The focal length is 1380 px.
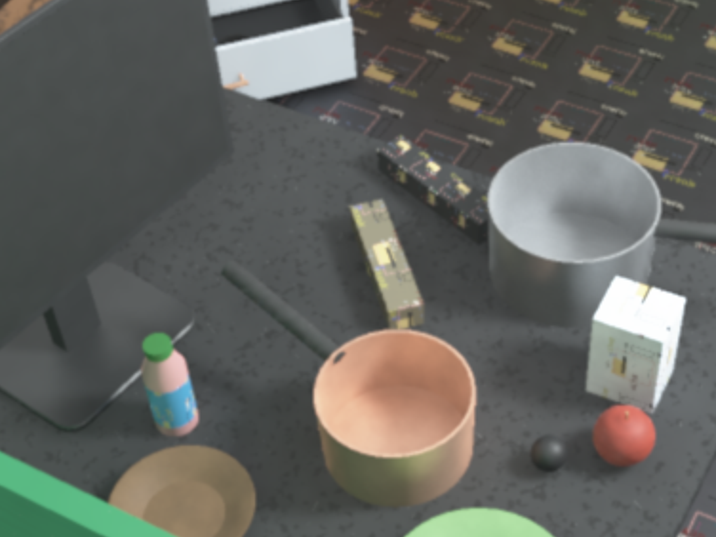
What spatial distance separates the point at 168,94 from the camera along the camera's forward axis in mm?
1556

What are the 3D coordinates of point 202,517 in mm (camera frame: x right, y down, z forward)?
(-165, 264, 1461)

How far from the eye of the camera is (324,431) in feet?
4.684

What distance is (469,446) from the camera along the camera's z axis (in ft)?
4.805

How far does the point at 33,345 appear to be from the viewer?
64.33 inches

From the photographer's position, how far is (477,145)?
2875 millimetres

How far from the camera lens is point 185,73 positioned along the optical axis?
1.565 m

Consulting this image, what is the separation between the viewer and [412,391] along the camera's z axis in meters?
1.559

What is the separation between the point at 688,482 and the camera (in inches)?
57.28

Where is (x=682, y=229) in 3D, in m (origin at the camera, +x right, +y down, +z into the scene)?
(0.367, -0.044, 1.549)

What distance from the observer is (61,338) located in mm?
1606

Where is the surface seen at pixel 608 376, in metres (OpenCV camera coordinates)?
(0.277, 0.119, 1.511)
